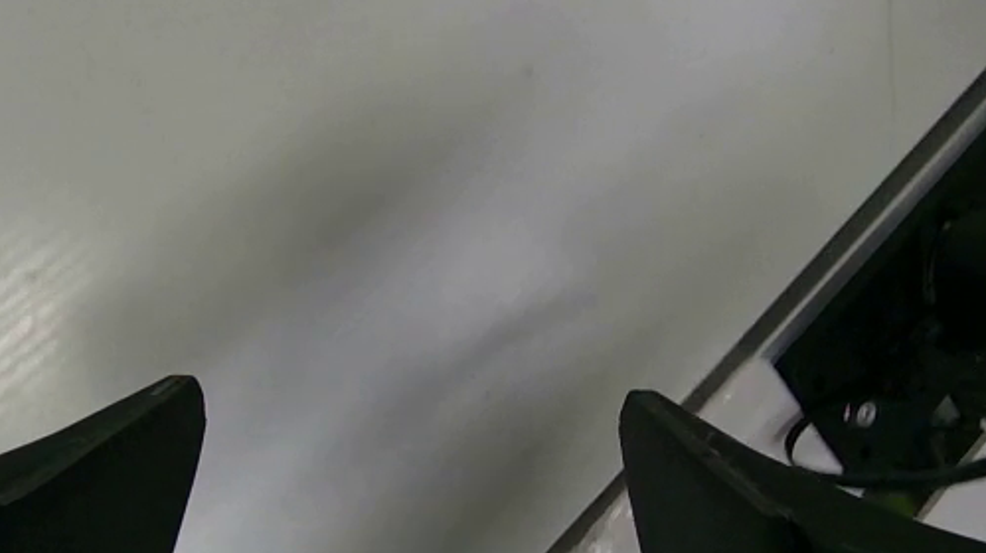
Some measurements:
forward reach from the gripper tips to the black mount seen at (943,318):
0.127 meters
the black mount seen at (943,318) L-R distance from jaws:
right: 0.220 meters
